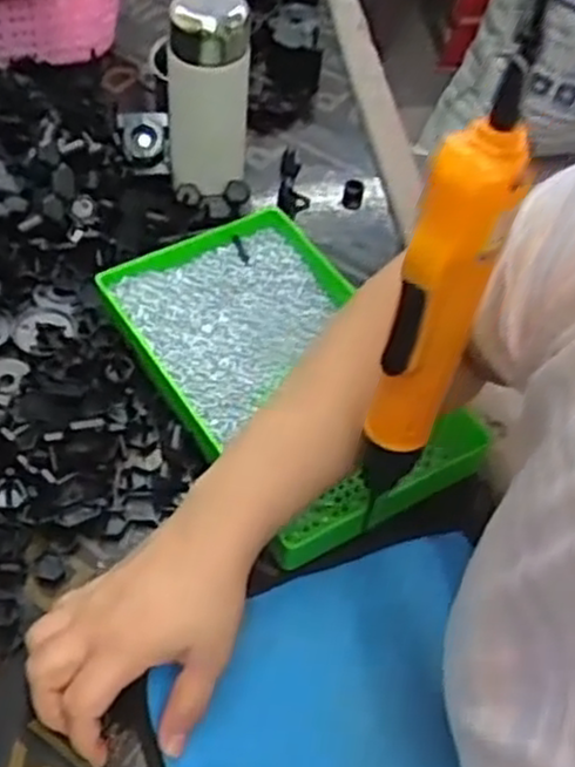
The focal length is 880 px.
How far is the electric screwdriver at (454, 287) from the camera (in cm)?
36.1
